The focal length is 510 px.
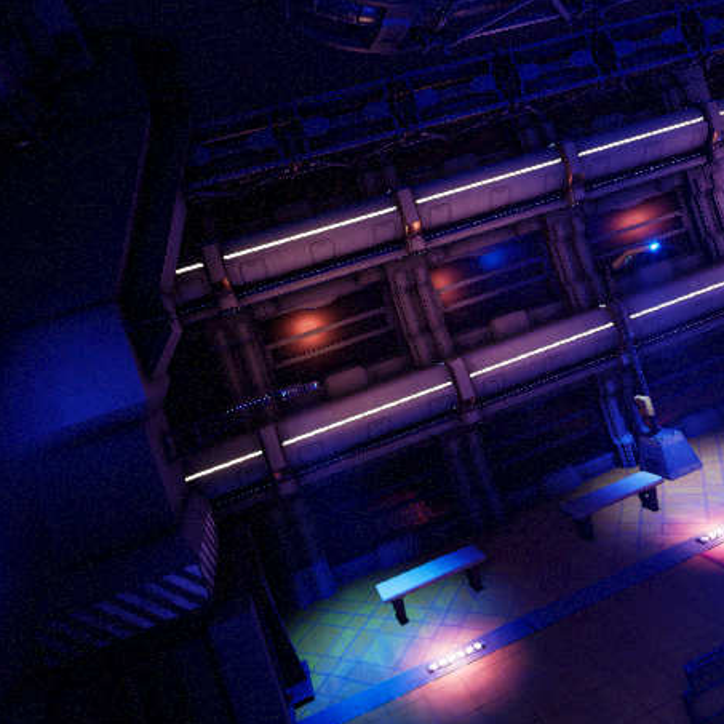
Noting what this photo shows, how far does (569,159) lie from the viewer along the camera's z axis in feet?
45.1

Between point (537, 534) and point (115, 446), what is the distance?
1032 cm

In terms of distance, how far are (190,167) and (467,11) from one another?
5681mm

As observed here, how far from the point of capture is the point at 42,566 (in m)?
10.2

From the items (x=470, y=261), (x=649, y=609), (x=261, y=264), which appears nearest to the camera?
(x=649, y=609)

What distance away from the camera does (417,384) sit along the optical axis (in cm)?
1329

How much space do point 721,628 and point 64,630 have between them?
10745 mm

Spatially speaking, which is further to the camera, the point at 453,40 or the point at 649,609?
the point at 649,609

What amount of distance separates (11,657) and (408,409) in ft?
29.6

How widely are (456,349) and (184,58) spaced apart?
981cm

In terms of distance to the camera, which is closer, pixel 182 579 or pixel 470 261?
pixel 182 579

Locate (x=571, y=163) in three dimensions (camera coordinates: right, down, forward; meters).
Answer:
(5.67, -5.45, 13.79)

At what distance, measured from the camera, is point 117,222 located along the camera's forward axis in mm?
8209

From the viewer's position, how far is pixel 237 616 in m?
8.58

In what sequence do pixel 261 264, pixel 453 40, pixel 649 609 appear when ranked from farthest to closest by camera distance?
pixel 261 264
pixel 649 609
pixel 453 40

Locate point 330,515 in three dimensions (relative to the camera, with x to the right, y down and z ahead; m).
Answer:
(-0.90, 3.99, 14.13)

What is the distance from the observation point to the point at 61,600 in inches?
334

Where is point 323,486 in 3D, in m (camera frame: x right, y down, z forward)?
(-1.06, 3.22, 14.00)

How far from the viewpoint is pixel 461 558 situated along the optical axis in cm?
1225

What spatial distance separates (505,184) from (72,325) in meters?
10.9

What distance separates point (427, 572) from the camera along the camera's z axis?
12087 millimetres

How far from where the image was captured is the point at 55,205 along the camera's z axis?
26.1 ft

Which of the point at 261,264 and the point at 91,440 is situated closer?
the point at 91,440
